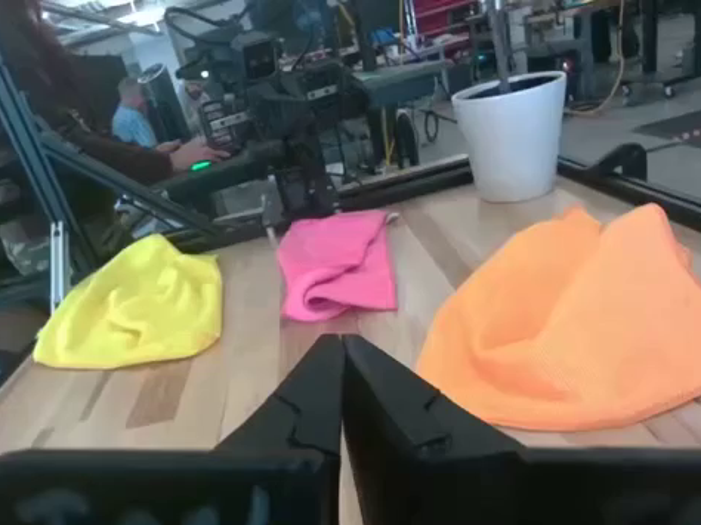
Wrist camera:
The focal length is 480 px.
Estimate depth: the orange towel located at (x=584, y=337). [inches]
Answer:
12 in
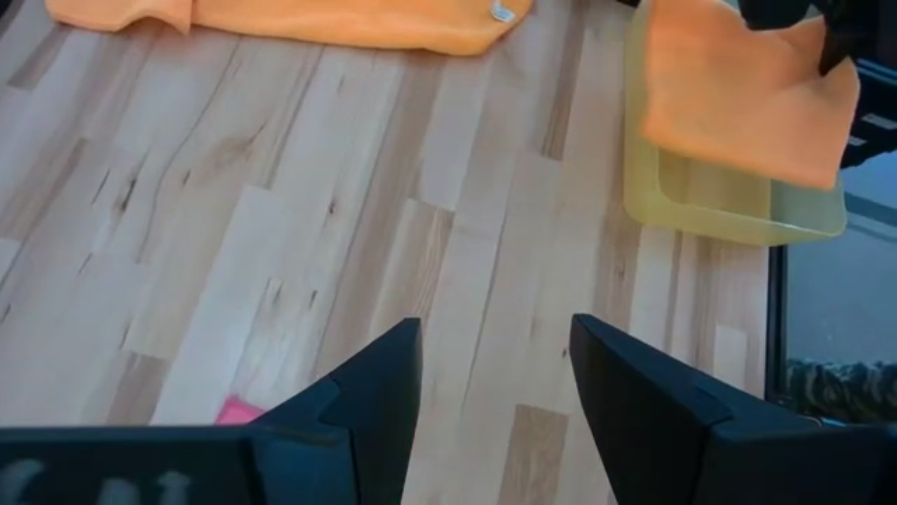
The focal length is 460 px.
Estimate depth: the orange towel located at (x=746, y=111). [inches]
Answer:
15 in
